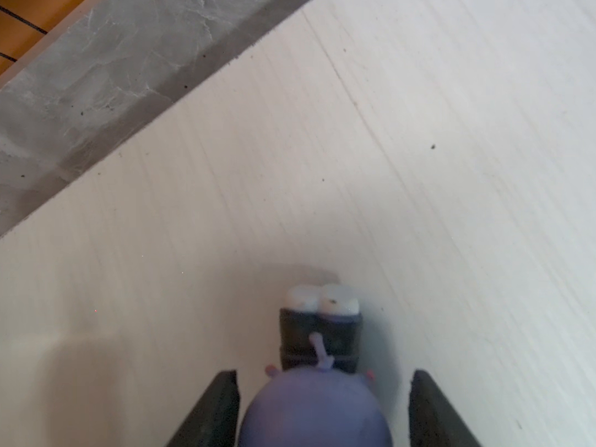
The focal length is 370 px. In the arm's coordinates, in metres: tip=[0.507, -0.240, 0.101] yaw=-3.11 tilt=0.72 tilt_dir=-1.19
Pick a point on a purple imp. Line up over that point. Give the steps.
Purple imp: pixel (314, 434)
Where the gripper would land: (319, 395)
Offset right in the image: about 0.005 m
Offset up in the image: about -0.001 m
Image right, in the arm's axes = (cos(yaw), sin(yaw)) = (cos(-3.11), sin(-3.11)) = (-1.000, -0.032)
Image up, in the arm's axes = (-sin(yaw), cos(yaw)) = (0.032, -1.000)
Move = offset right * image right + offset up * image up = 0.005 * (-1.000, -0.032) + (-0.001) * (0.032, -1.000) = (-0.005, 0.001) m
New position = tip + move = (0.507, -0.240) + (-0.005, 0.001) = (0.502, -0.239) m
Distance to move = sqrt((-0.005)^2 + 0.001^2) = 0.005 m
Lined up to begin with (within 0.02 m)? 0.005 < 0.02, so yes
